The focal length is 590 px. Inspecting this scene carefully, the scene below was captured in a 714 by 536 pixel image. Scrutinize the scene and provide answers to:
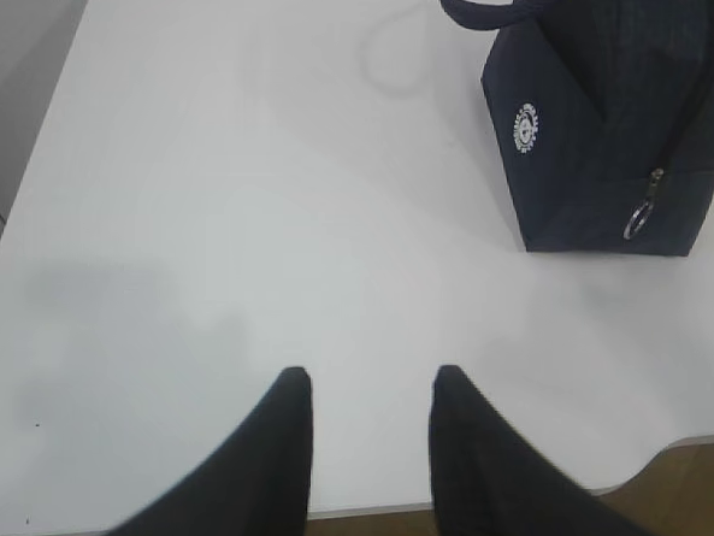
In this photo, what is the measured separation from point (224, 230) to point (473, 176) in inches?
7.98

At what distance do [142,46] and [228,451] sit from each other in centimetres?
57.2

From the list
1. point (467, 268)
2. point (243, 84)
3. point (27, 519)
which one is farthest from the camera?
point (243, 84)

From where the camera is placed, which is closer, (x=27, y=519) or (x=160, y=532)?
(x=160, y=532)

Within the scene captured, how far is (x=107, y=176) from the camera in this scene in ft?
1.542

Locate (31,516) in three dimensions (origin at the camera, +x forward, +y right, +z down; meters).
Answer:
(0.324, -0.174, 0.132)

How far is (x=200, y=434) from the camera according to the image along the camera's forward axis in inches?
13.84

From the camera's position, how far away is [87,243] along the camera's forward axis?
16.97 inches

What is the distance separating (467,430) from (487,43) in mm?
563

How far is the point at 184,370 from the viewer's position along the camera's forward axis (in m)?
0.374

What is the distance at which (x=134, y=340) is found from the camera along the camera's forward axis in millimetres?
386

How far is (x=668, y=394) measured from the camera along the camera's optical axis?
0.372 m

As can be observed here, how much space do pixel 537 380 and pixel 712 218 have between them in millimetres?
208

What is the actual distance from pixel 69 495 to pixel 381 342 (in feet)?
0.647

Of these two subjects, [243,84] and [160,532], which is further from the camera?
[243,84]

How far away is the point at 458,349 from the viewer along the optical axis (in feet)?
1.269

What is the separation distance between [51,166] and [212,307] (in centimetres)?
19.5

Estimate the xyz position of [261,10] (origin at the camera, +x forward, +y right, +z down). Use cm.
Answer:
(61.0, -9.8, -26.6)

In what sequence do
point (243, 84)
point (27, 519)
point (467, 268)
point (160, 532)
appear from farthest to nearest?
point (243, 84) → point (467, 268) → point (27, 519) → point (160, 532)

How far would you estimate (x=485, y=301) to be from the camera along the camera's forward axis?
16.10 inches

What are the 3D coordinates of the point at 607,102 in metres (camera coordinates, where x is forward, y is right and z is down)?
(0.311, 0.132, -0.087)

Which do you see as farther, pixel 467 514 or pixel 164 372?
pixel 164 372

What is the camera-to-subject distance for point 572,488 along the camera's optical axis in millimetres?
78
